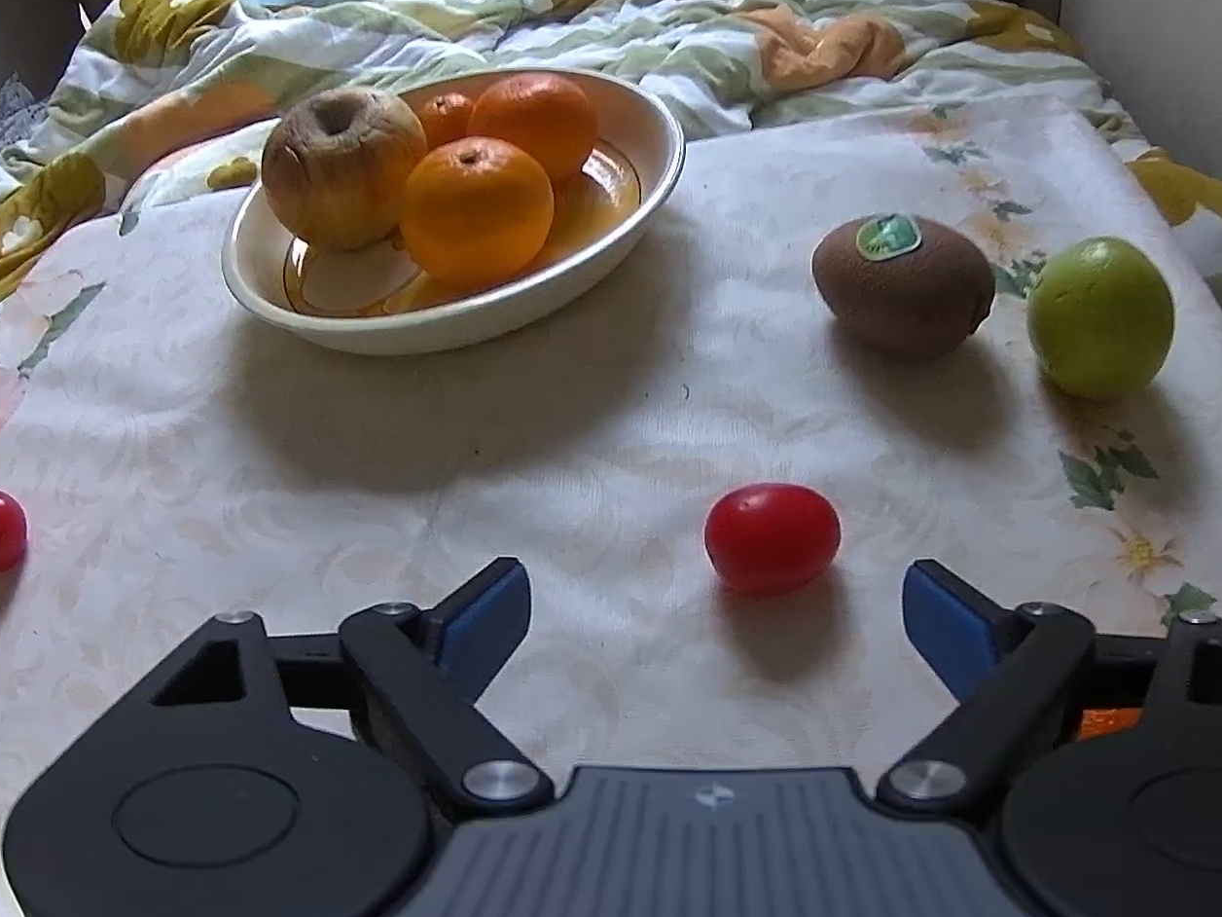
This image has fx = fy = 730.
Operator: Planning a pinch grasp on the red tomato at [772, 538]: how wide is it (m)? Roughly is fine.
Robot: about 0.03 m
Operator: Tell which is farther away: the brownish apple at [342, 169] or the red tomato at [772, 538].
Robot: the brownish apple
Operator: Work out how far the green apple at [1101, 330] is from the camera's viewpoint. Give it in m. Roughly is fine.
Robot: about 0.20 m
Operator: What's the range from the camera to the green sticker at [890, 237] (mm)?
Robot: about 219 mm
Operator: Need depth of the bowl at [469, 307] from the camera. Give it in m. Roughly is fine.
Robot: about 0.21 m
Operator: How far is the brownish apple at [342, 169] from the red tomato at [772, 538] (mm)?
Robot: about 202 mm
